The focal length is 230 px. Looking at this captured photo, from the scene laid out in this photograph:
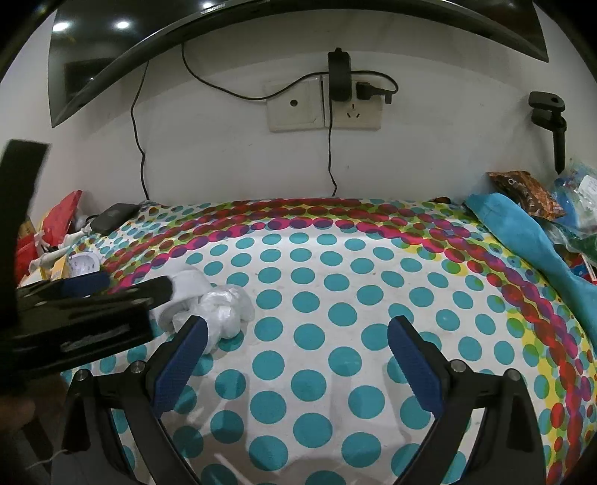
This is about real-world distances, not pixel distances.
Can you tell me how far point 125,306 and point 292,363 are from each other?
119 millimetres

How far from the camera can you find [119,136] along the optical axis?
0.342 metres

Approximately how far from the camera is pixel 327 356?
156 mm

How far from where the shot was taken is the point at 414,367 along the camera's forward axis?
77 mm

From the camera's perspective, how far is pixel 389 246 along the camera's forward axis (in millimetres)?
256

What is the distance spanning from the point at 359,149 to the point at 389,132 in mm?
57

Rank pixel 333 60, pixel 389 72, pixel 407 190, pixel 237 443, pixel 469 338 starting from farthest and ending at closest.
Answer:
pixel 407 190, pixel 389 72, pixel 333 60, pixel 469 338, pixel 237 443

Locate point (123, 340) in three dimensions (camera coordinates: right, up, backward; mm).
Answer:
(-89, -45, -86)

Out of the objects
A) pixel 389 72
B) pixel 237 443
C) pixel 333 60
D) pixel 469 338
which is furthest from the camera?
pixel 389 72

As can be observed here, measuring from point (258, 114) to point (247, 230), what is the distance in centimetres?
18.6

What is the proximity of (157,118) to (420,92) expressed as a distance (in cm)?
45.6

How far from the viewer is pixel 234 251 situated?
0.276 meters

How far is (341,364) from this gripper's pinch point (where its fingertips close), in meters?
0.057

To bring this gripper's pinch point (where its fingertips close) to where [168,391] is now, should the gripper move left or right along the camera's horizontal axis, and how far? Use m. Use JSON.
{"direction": "left", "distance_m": 0.049}

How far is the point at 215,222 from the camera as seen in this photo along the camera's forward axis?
0.344 metres

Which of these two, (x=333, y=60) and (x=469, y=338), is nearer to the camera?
(x=469, y=338)

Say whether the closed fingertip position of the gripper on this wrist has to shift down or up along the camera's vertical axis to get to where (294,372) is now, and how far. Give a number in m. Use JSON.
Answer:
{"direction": "down", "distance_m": 0.049}

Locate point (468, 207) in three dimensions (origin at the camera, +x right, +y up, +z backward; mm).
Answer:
(281, 76, -295)

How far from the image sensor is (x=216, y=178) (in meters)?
0.386

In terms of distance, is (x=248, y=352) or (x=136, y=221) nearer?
(x=248, y=352)

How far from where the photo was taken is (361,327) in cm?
17.4

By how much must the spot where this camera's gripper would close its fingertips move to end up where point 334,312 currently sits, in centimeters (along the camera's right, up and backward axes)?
(3.0, -1.4, -6.0)

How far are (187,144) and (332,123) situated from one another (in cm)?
25.7

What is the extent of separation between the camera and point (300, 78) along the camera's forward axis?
0.262m

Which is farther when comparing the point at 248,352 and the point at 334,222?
the point at 334,222

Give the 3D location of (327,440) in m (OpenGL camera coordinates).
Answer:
(0.018, -0.115, -0.106)

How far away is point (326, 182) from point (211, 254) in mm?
215
